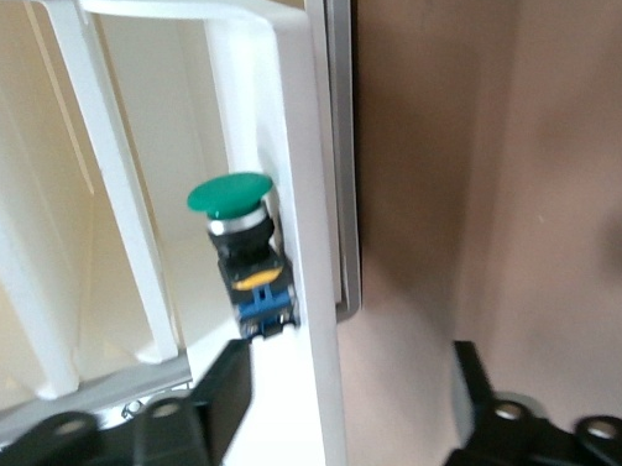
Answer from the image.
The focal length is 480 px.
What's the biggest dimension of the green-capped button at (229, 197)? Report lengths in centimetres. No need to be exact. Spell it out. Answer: Three centimetres.
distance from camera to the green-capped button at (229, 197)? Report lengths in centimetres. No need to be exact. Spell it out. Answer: Twenty centimetres.
